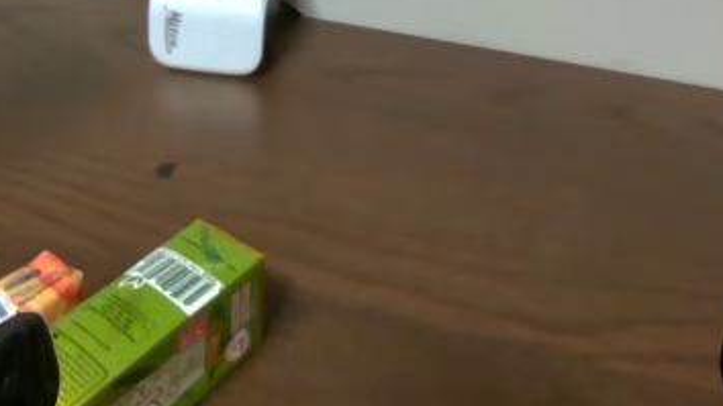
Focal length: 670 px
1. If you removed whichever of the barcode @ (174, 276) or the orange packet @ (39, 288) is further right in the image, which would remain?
the orange packet
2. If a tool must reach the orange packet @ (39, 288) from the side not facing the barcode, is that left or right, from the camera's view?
left
